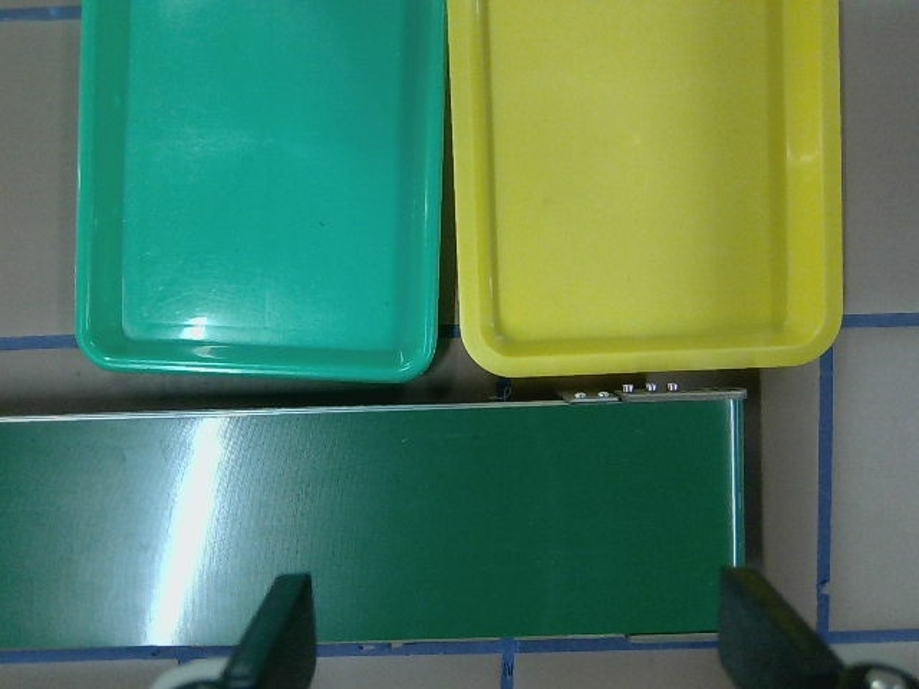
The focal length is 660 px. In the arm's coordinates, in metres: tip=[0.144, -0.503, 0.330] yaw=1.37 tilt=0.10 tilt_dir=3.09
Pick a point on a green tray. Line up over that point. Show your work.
Green tray: at (263, 137)
Where the gripper would land: (489, 438)
Error right in the image ~ -0.158 m
Error up in the image ~ 0.214 m
Image right, in the arm's axes = (cos(yaw), sin(yaw)) = (cos(1.37), sin(1.37)) = (0.199, 0.980)
Image up, in the arm's axes = (-sin(yaw), cos(yaw)) = (-0.980, 0.199)
Move = error right * image right + error up * image up = -0.158 * (0.199, 0.980) + 0.214 * (-0.980, 0.199) = (-0.241, -0.112) m
New position = tip + move = (0.144, -0.503) + (-0.241, -0.112) = (-0.097, -0.615) m
Distance to move = sqrt((-0.241)**2 + (-0.112)**2) = 0.266 m
Lined up to begin with (within 0.02 m)? 0.266 >= 0.02, so no
